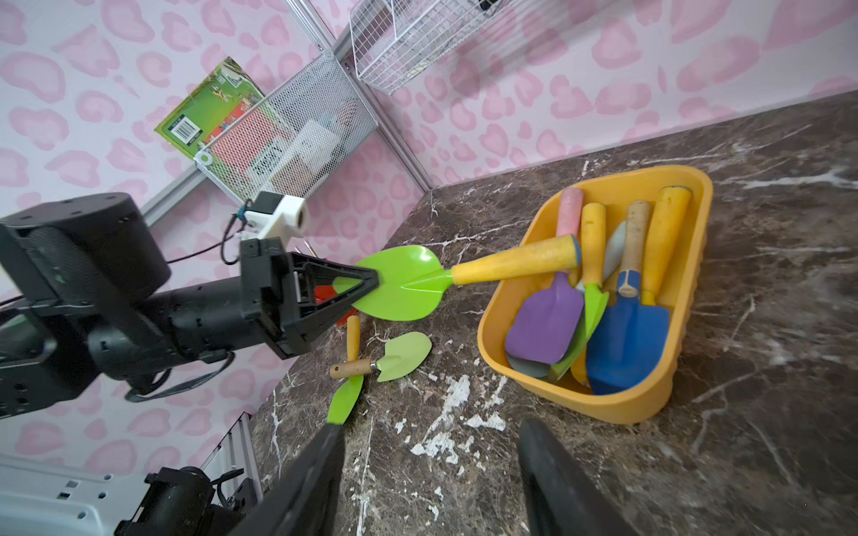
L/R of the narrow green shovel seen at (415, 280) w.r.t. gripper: left
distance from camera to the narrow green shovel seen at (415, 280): 28.1 cm
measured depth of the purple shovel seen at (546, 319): 31.6 cm
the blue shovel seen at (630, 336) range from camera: 26.2 cm
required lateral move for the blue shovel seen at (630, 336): right
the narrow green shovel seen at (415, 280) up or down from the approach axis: down
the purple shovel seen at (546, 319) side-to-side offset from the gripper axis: right: 12.6 cm
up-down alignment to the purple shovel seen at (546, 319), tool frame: down: 9.8 cm
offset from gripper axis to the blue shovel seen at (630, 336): right: 17.7 cm; down: 7.8 cm
